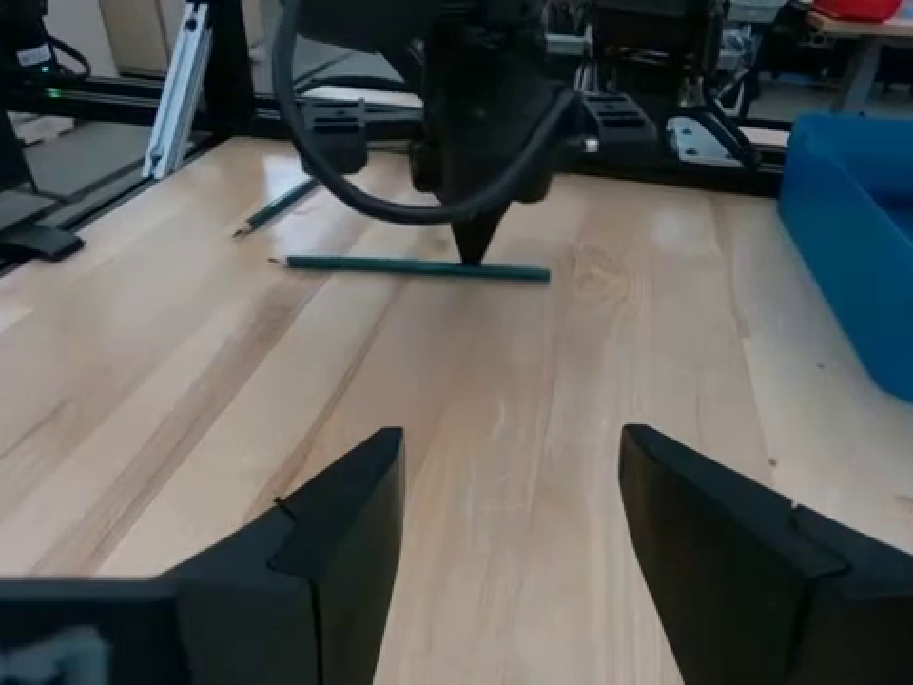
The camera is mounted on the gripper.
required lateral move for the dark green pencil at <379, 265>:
left
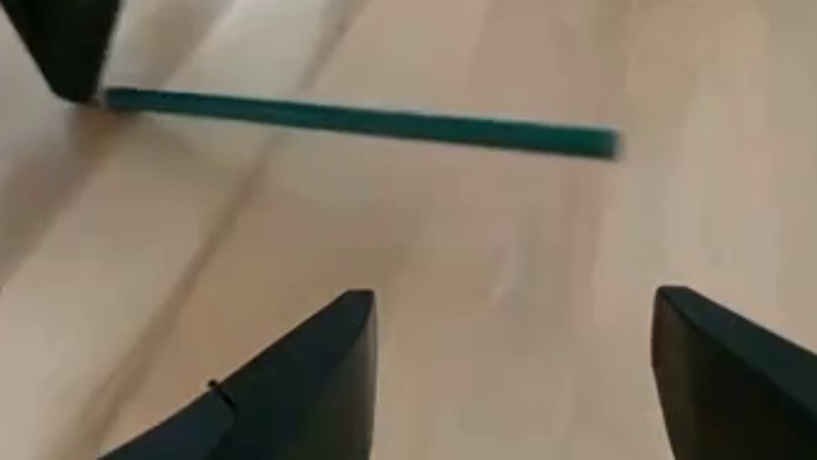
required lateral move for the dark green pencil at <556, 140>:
right
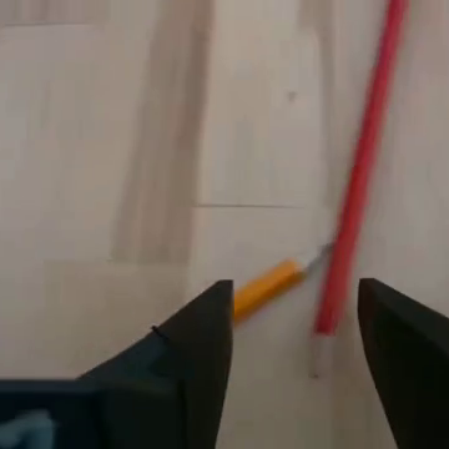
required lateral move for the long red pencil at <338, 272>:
right
